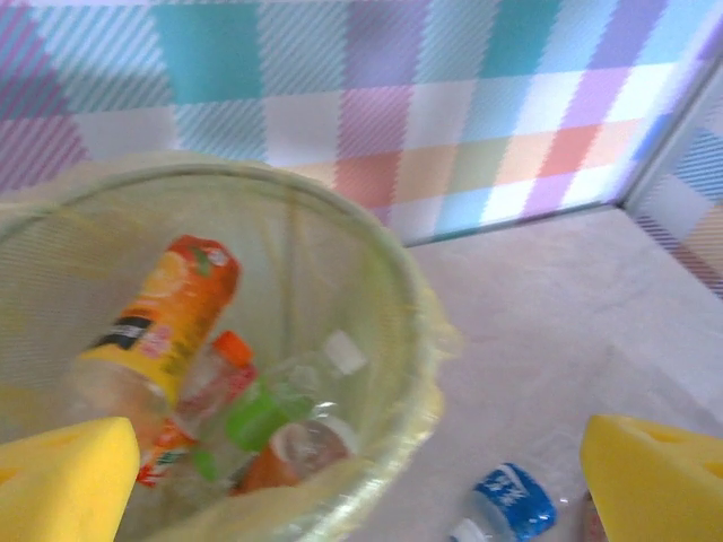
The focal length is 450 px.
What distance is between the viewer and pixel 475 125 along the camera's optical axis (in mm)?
589

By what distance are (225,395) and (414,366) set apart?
0.17m

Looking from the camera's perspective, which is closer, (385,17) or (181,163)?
(181,163)

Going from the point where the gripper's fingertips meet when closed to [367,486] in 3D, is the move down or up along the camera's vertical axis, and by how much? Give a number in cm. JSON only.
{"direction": "down", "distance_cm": 5.3}

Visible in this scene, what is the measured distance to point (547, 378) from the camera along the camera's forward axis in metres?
0.55

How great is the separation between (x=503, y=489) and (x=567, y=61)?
0.52 meters

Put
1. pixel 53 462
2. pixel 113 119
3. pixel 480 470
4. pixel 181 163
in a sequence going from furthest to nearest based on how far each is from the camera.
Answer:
pixel 480 470 → pixel 113 119 → pixel 181 163 → pixel 53 462

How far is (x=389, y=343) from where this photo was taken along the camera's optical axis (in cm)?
27.7

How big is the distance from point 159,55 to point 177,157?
14.1 centimetres

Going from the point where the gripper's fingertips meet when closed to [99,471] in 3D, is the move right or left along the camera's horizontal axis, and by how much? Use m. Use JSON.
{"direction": "left", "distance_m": 0.048}

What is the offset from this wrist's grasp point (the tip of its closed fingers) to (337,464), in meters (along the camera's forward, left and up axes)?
(0.101, 0.009, -0.049)

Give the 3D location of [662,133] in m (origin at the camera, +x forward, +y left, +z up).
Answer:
(0.753, -0.528, 0.238)

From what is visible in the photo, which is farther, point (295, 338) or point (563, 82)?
point (563, 82)

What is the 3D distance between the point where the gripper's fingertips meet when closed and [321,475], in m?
0.11

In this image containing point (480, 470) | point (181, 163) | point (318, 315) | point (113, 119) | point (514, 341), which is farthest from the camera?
point (514, 341)

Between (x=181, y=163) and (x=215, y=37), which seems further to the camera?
(x=215, y=37)

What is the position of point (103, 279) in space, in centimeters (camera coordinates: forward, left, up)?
(32.8, 18.7, -0.5)

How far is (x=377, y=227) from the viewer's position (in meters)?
0.29

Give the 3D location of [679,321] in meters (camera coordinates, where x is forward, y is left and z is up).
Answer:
(0.642, -0.474, -0.071)

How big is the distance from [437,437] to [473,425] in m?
0.05

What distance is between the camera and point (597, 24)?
54.4 cm

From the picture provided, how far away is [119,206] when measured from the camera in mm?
308

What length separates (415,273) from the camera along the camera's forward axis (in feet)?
0.87

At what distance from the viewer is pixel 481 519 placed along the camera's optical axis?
0.40 meters

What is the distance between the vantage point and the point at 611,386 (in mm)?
556

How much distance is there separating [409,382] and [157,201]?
22.8 centimetres

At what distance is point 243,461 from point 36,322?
0.17 meters
